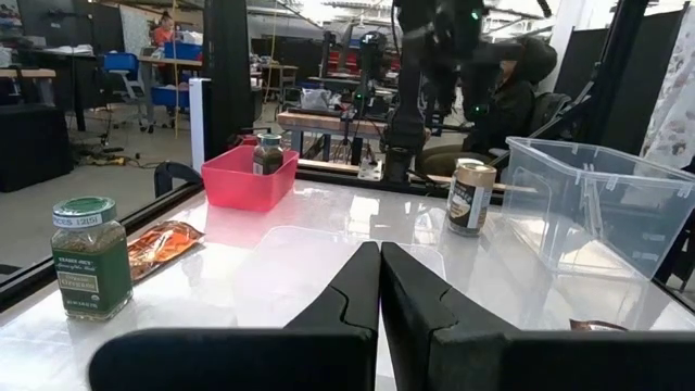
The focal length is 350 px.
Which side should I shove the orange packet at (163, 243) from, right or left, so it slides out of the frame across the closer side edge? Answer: right
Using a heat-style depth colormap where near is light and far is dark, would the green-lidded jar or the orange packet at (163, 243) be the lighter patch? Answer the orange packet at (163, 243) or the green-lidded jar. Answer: the green-lidded jar
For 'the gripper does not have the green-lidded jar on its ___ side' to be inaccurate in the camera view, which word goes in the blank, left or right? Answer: left
